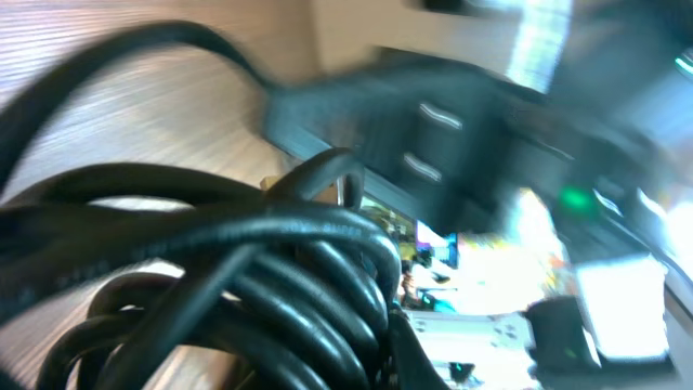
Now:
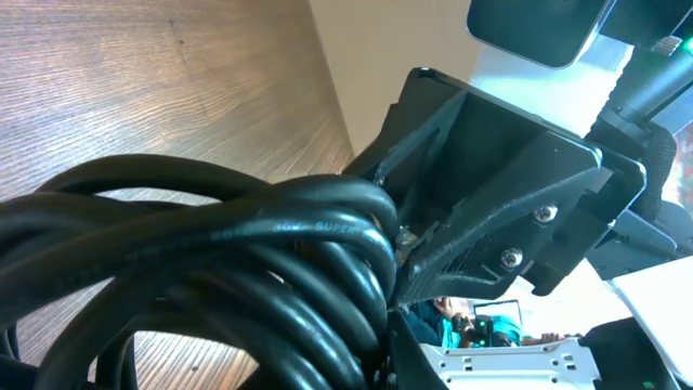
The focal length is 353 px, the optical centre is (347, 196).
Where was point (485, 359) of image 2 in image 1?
[437, 323]
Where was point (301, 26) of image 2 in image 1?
out of view
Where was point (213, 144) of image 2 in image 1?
[201, 78]
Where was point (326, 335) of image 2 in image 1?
moved
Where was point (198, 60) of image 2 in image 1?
out of view
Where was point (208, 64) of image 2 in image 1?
out of view
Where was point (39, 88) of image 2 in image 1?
out of view
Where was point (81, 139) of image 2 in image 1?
[70, 36]
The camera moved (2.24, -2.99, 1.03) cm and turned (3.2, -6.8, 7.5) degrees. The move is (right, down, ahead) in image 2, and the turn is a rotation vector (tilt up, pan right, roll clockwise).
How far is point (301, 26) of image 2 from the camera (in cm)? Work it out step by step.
Same point in image 1: out of view, so can't triangulate
Depth ≈ 67.9 cm
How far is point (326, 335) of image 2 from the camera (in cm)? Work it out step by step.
Same point in image 1: it moved, so can't triangulate
Depth ≈ 7.1 cm
